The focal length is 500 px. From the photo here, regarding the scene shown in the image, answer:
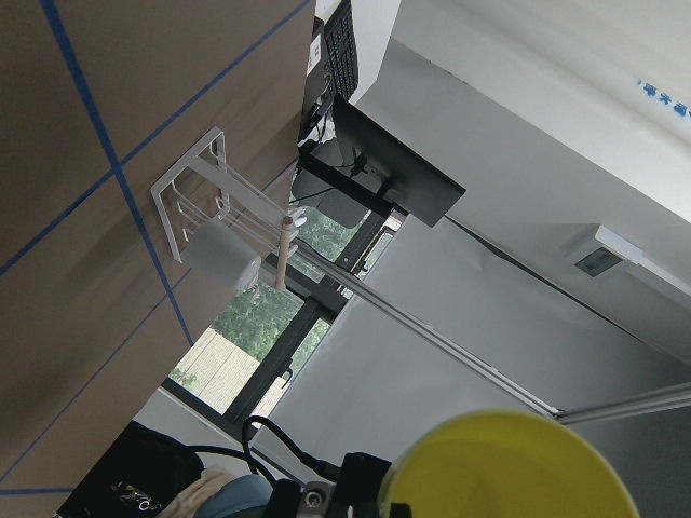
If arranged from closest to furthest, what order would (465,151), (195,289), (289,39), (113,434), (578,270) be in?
(289,39)
(195,289)
(113,434)
(465,151)
(578,270)

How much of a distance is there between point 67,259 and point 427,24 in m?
2.169

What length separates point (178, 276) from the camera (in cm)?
90.5

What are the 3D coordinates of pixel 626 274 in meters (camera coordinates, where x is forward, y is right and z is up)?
(2.610, 1.461, -0.067)

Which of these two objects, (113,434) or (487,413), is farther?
(113,434)

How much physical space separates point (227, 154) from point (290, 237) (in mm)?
198

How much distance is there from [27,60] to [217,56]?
25.9 centimetres

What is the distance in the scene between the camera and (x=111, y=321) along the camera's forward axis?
76.6cm

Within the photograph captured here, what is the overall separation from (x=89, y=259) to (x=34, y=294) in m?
0.077

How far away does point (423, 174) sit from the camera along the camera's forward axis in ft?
3.308

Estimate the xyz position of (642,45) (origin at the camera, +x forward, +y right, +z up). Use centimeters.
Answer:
(231.8, 137.8, 100.4)

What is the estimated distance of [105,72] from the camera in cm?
45.4

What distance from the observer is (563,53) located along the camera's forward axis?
227.7 centimetres

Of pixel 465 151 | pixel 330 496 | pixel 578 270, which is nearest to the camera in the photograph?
pixel 330 496

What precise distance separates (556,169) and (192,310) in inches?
74.07

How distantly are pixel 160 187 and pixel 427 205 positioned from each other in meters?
0.689

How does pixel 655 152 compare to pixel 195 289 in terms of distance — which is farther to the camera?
pixel 655 152

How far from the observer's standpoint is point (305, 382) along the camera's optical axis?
260.7 cm

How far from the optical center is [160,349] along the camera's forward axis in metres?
1.054

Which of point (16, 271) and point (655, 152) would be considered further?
point (655, 152)

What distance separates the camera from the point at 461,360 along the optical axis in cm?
136.1

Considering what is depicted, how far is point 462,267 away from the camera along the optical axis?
9.906ft

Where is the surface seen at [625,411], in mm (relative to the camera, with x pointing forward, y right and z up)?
(1073, 599, -321)
